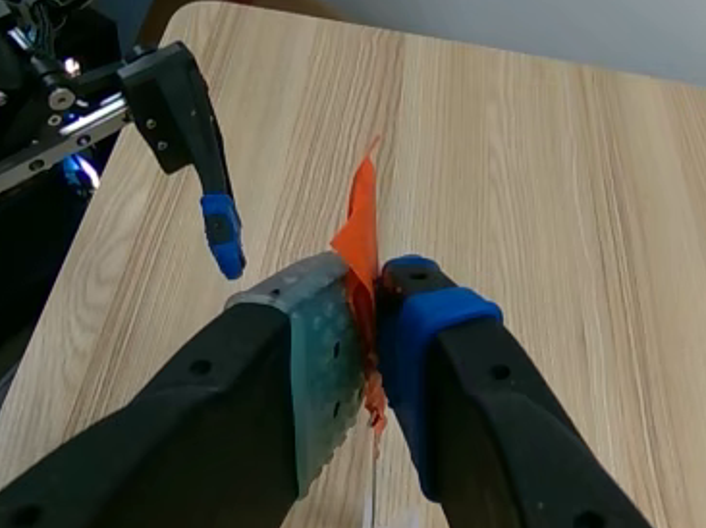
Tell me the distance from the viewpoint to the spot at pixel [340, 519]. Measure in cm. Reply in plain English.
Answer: The camera depth at the spot at pixel [340, 519] is 41.5cm.
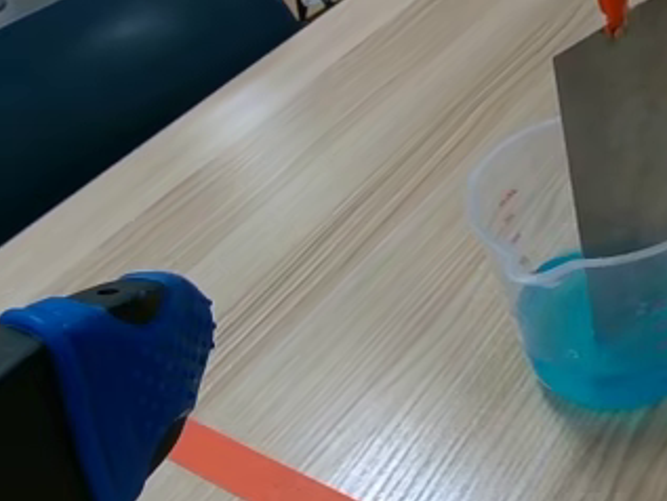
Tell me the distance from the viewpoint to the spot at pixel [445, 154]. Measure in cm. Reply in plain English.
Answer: The camera depth at the spot at pixel [445, 154] is 48.2cm.
